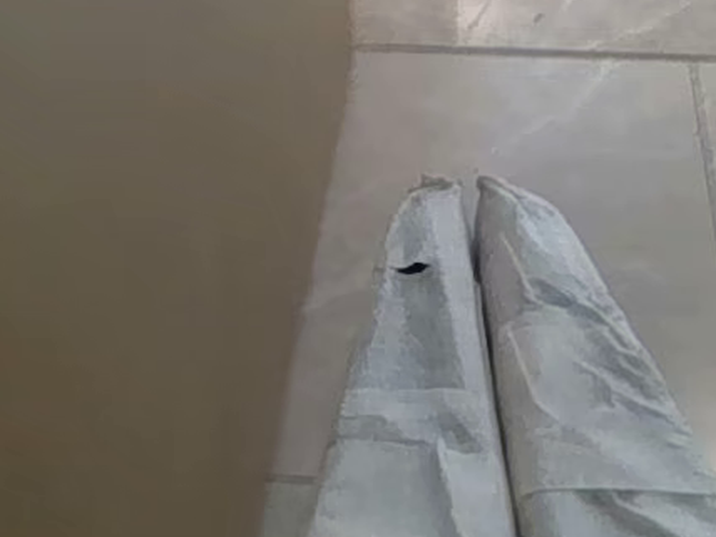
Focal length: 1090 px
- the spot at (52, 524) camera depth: 42.5 cm
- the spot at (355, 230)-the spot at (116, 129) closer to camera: the spot at (116, 129)
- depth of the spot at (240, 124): 72.9 cm
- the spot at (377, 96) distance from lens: 126.9 cm
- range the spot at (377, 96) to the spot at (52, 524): 90.5 cm
